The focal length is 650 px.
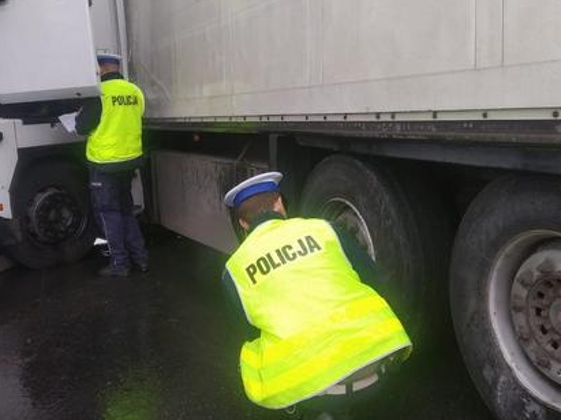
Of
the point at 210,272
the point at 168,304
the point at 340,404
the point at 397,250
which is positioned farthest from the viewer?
the point at 210,272

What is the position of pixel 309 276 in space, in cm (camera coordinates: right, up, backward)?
(10, -24, -239)

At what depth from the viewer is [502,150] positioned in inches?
90.7

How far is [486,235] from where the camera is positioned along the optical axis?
248cm

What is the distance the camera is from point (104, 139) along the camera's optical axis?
17.1 ft

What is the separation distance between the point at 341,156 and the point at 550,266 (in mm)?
1310

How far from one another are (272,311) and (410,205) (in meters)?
0.97

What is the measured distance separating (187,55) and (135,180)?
167 centimetres

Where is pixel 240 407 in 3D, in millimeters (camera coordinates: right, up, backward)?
(-188, -913, -3082)

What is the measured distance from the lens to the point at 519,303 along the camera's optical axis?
2450 millimetres

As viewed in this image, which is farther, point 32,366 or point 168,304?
point 168,304

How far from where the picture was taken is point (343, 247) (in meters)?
2.61

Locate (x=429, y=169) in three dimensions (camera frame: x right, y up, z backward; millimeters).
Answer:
(695, 192, -3096)

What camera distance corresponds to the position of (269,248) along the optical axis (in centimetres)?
241

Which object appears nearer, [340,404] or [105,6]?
[340,404]

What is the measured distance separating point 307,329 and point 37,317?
9.30ft

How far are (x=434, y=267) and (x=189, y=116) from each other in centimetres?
264

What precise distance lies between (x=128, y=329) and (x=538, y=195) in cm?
279

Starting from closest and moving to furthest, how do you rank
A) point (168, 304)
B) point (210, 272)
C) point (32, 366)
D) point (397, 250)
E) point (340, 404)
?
1. point (340, 404)
2. point (397, 250)
3. point (32, 366)
4. point (168, 304)
5. point (210, 272)

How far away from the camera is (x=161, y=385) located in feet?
11.0

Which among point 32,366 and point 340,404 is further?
point 32,366

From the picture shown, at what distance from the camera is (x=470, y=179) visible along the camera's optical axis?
2979 millimetres

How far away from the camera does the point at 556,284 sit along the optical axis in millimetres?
2310
